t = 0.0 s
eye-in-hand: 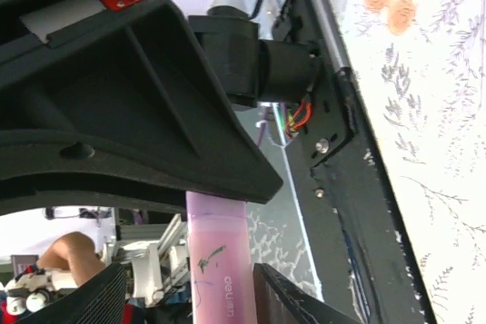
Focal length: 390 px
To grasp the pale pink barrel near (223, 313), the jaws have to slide right.
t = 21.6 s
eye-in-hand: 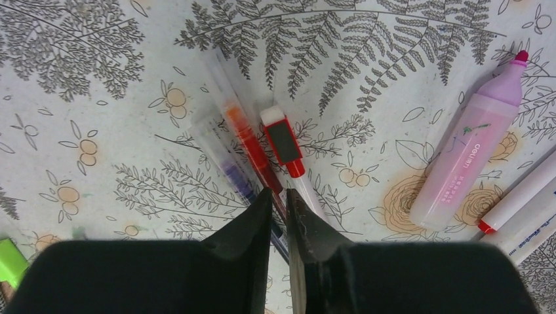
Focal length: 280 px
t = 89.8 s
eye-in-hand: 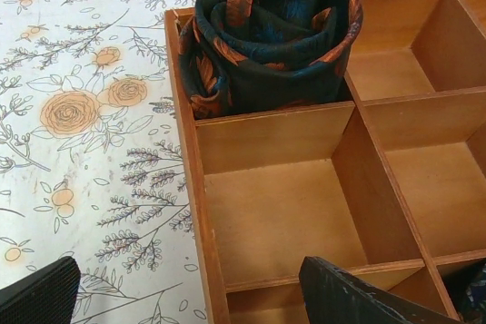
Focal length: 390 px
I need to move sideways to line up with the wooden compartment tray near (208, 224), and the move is 0.008 meters right.
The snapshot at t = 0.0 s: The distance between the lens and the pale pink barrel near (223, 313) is 0.136 meters.
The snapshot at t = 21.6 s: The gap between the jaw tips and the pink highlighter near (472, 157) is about 0.104 meters.
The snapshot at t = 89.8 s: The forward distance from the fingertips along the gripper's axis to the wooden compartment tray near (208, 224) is 0.022 meters.
